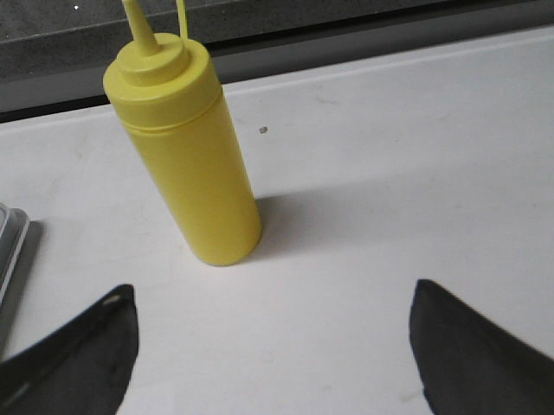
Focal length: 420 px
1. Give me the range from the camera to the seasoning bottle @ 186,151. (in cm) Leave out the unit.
23.3
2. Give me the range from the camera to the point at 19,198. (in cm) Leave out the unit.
42.8
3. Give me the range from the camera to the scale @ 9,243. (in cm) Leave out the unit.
36.0
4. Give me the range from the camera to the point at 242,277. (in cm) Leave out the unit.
32.5
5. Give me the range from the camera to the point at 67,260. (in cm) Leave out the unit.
36.5
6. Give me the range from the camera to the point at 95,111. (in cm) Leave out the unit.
50.3
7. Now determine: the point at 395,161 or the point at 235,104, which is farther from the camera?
point at 235,104
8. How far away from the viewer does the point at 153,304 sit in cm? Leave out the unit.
32.3
